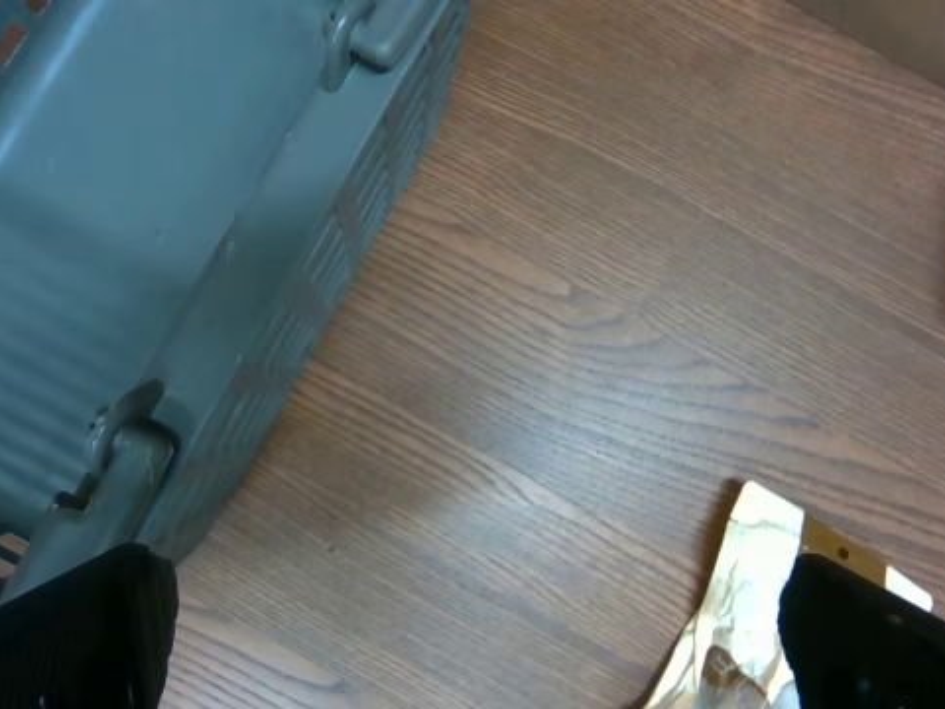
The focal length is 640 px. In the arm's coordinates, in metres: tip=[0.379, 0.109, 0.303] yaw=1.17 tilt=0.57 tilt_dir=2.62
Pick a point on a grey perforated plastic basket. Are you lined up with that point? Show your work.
Grey perforated plastic basket: at (126, 160)
Where the gripper would land: (431, 462)
Gap right in the image ≈ -0.192 m
Gap up in the image ≈ 0.182 m
Image right, in the arm's axes = (cos(yaw), sin(yaw)) = (cos(1.17), sin(1.17)) = (0.390, 0.921)
Image up, in the arm's axes = (-sin(yaw), cos(yaw)) = (-0.921, 0.390)
Move = gap right × image right + gap up × image up = -0.192 × (0.390, 0.921) + 0.182 × (-0.921, 0.390) = (-0.243, -0.106) m
Goal = tip + move = (0.379, 0.109) + (-0.243, -0.106) = (0.136, 0.003) m
Distance to move = √((-0.243)² + (-0.106)²) = 0.265 m
Lined up (within 0.02 m)? 0.265 ≥ 0.02, so no
